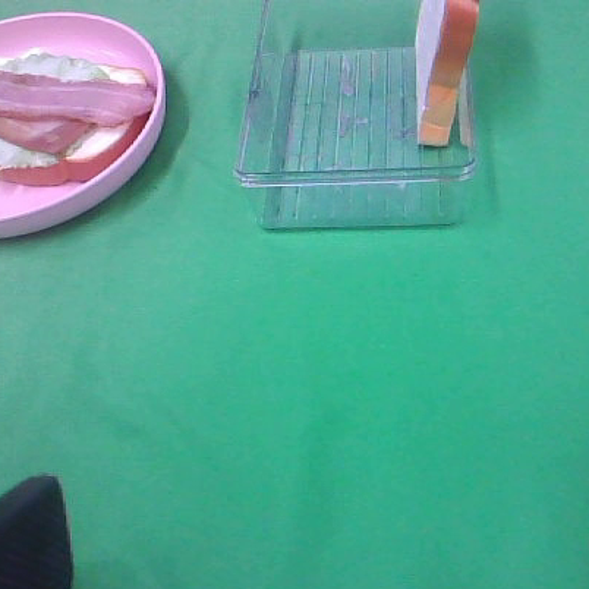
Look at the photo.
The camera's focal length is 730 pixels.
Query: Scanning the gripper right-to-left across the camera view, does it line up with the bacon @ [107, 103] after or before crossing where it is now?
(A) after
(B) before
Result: A
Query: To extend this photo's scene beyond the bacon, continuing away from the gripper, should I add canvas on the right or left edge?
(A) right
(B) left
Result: B
